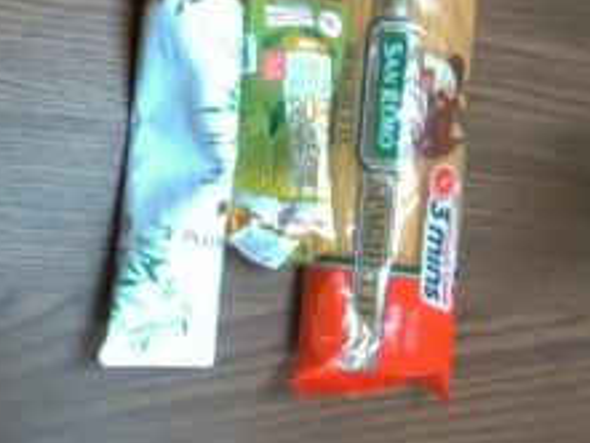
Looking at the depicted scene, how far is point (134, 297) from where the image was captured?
1.336 feet

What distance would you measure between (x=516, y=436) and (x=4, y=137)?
0.336 meters

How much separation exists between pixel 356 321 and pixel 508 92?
0.180 m

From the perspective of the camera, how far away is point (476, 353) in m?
0.529

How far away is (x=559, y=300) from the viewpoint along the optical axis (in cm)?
55.2

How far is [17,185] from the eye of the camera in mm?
423

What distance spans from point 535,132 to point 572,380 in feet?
0.481

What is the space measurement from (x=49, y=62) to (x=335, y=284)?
0.186 metres

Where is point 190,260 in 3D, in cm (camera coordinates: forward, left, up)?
(41.5, 5.1, -1.8)

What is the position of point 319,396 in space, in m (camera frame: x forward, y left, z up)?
(0.488, -0.010, -0.094)

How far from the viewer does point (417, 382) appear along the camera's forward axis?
0.512 m

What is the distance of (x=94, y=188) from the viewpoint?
0.440m

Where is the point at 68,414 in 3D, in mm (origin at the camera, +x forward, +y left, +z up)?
(431, 115, -98)

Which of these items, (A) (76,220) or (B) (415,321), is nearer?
(A) (76,220)

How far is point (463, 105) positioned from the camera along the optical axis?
489mm

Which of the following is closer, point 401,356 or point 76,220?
point 76,220

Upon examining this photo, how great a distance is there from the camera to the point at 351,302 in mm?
458

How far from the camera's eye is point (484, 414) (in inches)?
20.83

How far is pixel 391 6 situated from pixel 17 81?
7.91 inches

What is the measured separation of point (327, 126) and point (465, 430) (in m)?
0.201
